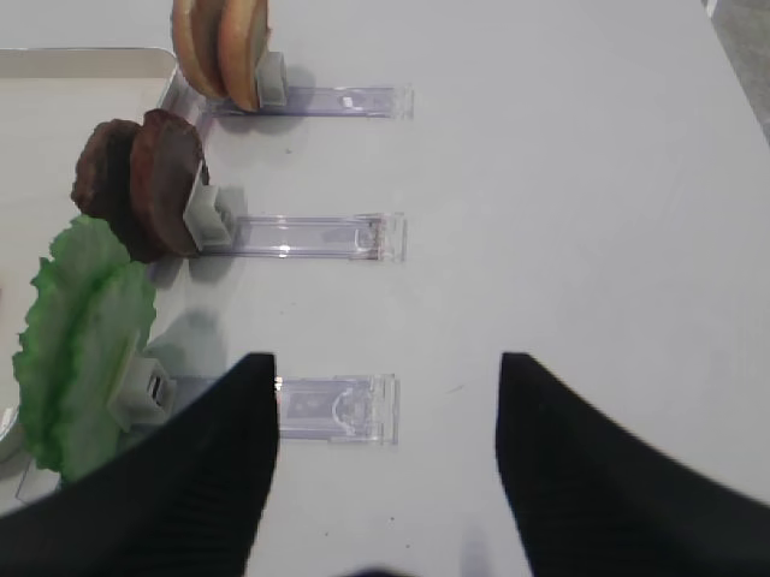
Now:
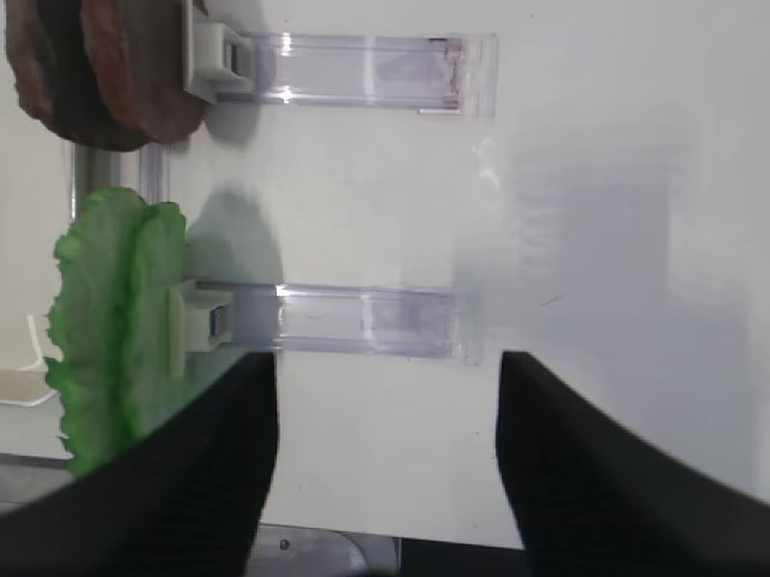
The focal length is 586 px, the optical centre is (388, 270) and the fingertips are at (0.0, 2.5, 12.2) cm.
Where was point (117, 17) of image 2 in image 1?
[156, 140]
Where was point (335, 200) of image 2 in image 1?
[279, 318]
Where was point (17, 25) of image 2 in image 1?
[91, 148]
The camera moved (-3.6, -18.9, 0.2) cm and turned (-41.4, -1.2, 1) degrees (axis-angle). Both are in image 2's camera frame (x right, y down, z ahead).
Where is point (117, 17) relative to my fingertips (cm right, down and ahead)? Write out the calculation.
Match in image 1: (156, 140)
Lens distortion: small
With the camera's turn undone = (156, 140) rotated by (41.4, 1.2, -1) degrees = (17, -518)
Shift in y = -518 - 17 = -535 px
Pixels from centre = -518 - 270 = -788 px
Depth = (focal length * move down - pixels from centre * move ahead) / shift = (586 * (-18.9) - (-788) * 0.2) / (-535) = (-11075.4 - (-157.6)) / (-535) = -10917.8 / (-535) = 20.4 cm
Right of the camera ~ -9.3 cm
Down from the camera ~ -8.7 cm
From the fingertips = (right, down, depth) - fingertips = (-9.3, -8.7, 20.4) - (0.0, 2.5, 12.2) = (-9.3, -11.2, 8.2) cm
Would the fingertips close on that exact spot? no
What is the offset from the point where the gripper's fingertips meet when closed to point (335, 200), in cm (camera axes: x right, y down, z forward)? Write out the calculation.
Match in image 1: (279, 318)
Lens distortion: small
With the camera's turn undone = (279, 318) rotated by (41.4, 1.2, -1) degrees = (264, -164)
Shift in y = -164 - 200 = -364 px
Pixels from centre = -164 - 270 = -434 px
Depth = (focal length * move down - pixels from centre * move ahead) / shift = (586 * (-18.9) - (-434) * 0.2) / (-364) = (-11075.4 - (-86.8)) / (-364) = -10988.6 / (-364) = 30.2 cm
Right of the camera = (x - centre x) * depth / focal length = (335 - 388) * 30.2 / 586 = -2.7 cm
Down from the camera = (y - centre y) * depth / focal length = (200 - 270) * 30.2 / 586 = -3.6 cm
From the fingertips = (right, down, depth) - fingertips = (-2.7, -3.6, 30.2) - (0.0, 2.5, 12.2) = (-2.7, -6.1, 18.0) cm
Would the fingertips close on that exact spot? no
